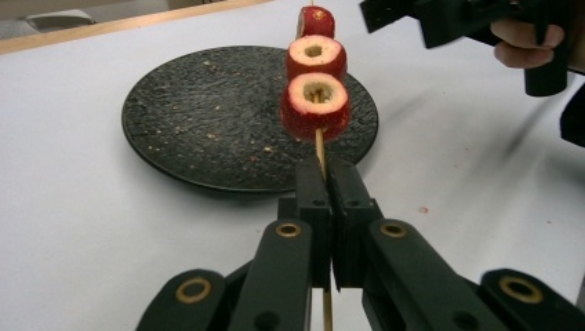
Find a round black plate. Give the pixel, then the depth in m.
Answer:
[192, 124], 0.240 m

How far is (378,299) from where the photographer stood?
0.071 meters

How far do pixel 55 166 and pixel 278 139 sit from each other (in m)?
0.162

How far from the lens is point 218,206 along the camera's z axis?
0.659ft

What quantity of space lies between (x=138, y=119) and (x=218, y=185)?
0.094m

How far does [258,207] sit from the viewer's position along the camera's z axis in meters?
0.203

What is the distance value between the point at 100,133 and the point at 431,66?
1.249ft

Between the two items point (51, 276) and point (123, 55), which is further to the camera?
point (123, 55)

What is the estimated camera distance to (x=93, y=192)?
7.87 inches

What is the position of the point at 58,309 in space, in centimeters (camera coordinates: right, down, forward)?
(-11.6, 7.2, 14.8)

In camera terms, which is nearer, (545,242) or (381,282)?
(381,282)

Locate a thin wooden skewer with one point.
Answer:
(319, 146)

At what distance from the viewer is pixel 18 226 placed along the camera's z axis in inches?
6.98

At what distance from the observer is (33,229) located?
0.177 metres

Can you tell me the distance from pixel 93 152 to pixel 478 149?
32.3 cm

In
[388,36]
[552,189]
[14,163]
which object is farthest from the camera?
[388,36]

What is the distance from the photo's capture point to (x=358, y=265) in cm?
7.9

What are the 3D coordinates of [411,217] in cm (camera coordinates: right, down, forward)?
(8.4, 3.7, 20.8)

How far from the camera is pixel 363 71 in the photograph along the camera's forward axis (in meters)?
0.362
